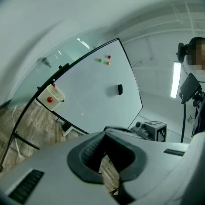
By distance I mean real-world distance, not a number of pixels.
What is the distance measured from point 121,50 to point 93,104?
0.598 m

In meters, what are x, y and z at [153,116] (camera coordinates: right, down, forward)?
(2.296, 0.648, 2.482)

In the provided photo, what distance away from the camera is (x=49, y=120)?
1.460m

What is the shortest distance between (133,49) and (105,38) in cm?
116.9

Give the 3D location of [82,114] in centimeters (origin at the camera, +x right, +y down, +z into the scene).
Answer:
(-17.0, 10.1, 54.0)

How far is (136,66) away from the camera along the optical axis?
236.9 centimetres

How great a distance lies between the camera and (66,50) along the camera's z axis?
0.870 meters

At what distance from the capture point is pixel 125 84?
2.293ft

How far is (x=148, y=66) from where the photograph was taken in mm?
1952

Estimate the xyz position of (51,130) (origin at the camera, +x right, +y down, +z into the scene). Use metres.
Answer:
(-1.268, 0.697, 1.351)

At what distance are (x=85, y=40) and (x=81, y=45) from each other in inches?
5.39

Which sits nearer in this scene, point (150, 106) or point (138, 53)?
point (138, 53)

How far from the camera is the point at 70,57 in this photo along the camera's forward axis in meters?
1.087

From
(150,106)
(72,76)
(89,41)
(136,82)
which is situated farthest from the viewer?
(150,106)

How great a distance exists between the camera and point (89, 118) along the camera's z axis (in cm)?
59.1

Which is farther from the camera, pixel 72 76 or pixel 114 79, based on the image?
pixel 114 79

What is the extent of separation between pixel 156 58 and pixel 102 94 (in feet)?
8.033

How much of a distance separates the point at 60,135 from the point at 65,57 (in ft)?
6.074

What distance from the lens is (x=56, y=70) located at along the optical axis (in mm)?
1034

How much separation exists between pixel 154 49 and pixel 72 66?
250.0cm

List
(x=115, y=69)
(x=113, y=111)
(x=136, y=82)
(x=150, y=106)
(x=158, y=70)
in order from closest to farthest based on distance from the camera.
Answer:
1. (x=115, y=69)
2. (x=113, y=111)
3. (x=136, y=82)
4. (x=158, y=70)
5. (x=150, y=106)

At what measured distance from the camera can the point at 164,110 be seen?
2.236 meters

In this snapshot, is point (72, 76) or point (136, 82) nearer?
point (72, 76)
